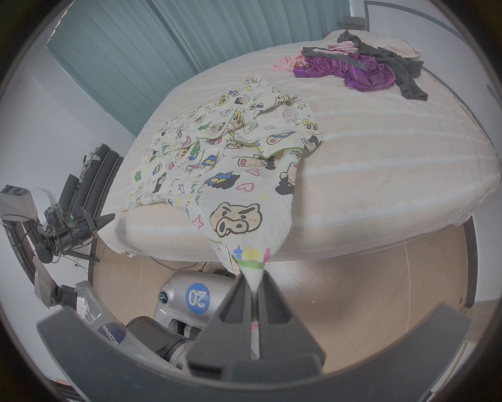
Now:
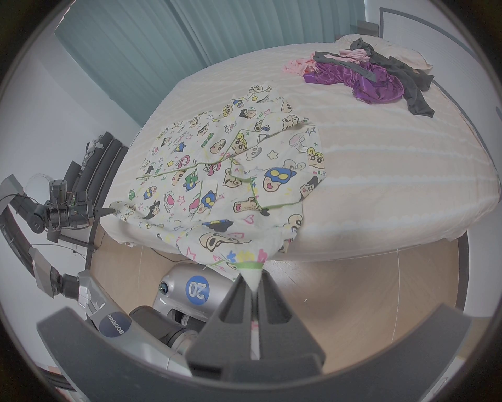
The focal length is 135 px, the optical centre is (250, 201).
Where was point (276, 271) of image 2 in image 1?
[280, 273]
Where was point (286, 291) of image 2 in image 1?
[291, 294]
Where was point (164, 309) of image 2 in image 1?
[164, 320]
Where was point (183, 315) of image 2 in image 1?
[185, 325]
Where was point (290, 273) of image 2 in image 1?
[295, 275]
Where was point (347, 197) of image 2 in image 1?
[350, 183]
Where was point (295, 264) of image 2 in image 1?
[299, 265]
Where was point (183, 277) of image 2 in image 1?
[183, 285]
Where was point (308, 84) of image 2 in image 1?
[298, 78]
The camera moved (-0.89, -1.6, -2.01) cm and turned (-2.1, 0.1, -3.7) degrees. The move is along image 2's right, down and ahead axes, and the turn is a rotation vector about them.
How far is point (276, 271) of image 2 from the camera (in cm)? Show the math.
Match in image 1: (280, 273)
Lens distortion: too large to triangulate
Depth by eye ≈ 55.8 cm
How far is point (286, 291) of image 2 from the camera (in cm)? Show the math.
Match in image 1: (291, 294)
Lens distortion: too large to triangulate
Depth by eye ≈ 50.8 cm
